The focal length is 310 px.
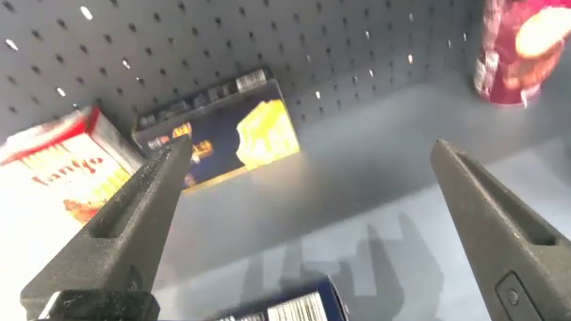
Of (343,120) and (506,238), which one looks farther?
(343,120)

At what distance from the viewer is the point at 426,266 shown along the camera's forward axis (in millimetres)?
255

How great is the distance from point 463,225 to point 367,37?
0.993 ft

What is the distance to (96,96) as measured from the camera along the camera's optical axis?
319 mm

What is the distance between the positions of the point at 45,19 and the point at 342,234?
12.55 inches

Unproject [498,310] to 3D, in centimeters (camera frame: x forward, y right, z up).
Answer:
(8.2, 5.7, -4.0)

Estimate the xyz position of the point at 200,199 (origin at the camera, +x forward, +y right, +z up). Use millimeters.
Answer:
(372, -101, -46)

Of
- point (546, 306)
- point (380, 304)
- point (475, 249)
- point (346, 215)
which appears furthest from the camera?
point (346, 215)

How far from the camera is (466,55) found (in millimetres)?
400

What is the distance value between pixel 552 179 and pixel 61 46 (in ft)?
1.50

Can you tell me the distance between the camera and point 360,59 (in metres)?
0.37

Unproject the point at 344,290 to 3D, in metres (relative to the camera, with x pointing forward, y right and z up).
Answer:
(0.259, 0.050, -0.109)

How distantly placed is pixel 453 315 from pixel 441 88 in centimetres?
27.6

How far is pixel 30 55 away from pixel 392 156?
14.25 inches

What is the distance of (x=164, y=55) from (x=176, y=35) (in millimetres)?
24

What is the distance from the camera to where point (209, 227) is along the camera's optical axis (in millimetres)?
339

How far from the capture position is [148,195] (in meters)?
0.09

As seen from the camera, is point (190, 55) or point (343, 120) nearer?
point (190, 55)

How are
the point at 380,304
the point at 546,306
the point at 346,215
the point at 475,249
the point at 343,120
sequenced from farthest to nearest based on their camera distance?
1. the point at 343,120
2. the point at 346,215
3. the point at 380,304
4. the point at 475,249
5. the point at 546,306

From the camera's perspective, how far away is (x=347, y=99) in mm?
401

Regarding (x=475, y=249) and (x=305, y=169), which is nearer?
(x=475, y=249)

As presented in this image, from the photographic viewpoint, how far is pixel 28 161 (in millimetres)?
291

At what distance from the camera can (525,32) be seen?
0.29 m
